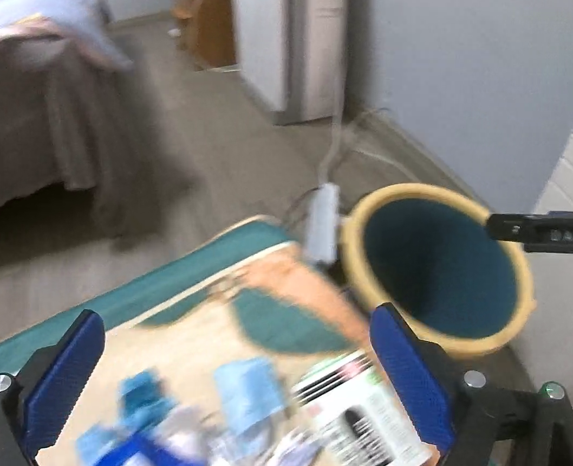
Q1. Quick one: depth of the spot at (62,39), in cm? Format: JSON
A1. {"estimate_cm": 45.7}

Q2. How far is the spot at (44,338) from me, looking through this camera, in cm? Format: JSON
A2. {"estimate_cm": 28.6}

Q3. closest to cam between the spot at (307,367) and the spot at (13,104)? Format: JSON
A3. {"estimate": "spot at (307,367)"}

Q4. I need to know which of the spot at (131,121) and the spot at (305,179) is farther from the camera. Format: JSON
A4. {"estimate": "spot at (131,121)"}

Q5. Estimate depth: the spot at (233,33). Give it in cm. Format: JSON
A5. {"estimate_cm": 133.4}

